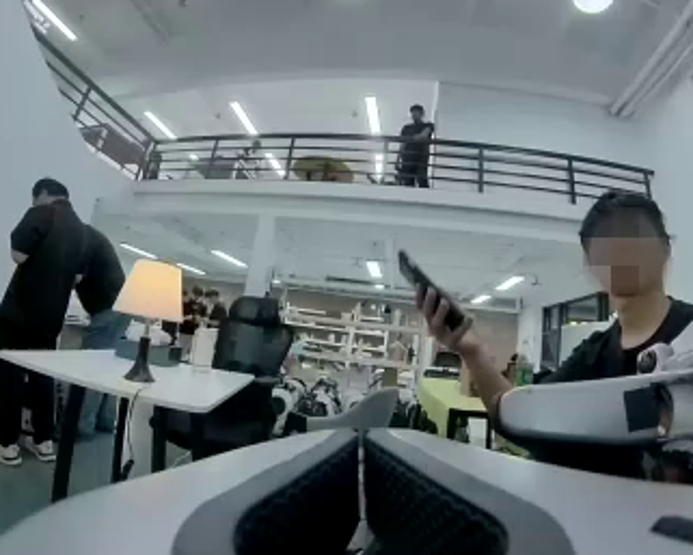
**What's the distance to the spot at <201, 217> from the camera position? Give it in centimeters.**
Maybe 455.7 centimeters.

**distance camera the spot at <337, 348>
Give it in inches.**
The depth is 151.8 inches.

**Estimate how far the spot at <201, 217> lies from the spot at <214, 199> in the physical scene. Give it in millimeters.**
roughly 417 millimeters

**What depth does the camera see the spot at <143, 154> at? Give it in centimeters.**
Looks like 462.9 centimeters.

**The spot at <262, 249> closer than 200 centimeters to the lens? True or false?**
false

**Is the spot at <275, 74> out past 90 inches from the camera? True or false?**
true

